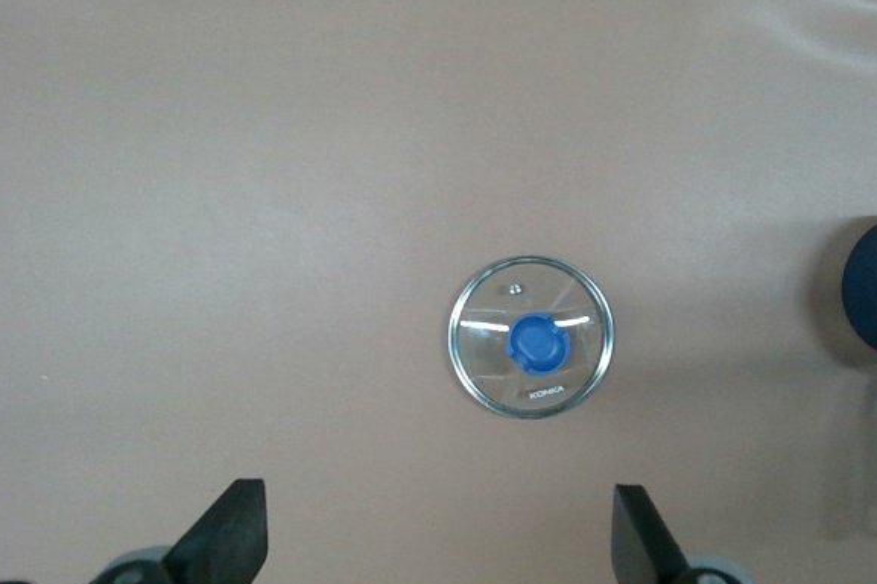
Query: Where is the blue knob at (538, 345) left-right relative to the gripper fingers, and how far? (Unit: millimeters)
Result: 69 to the right
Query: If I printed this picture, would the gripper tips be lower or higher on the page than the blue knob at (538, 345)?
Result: lower
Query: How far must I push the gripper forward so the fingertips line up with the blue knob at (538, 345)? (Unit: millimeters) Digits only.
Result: 408
